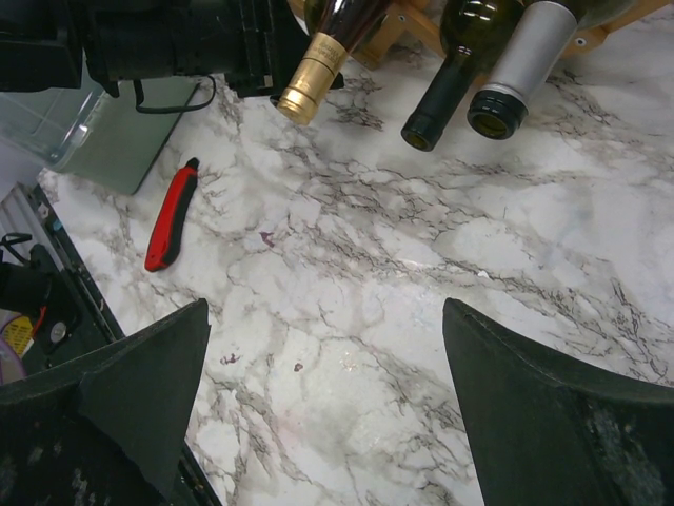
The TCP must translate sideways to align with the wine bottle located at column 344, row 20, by 1.0 cm right.
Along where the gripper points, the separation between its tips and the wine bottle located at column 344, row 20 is 24.3 cm.
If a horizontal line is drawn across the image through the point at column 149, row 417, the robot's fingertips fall above it.
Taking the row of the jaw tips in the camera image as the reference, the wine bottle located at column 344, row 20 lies above it.
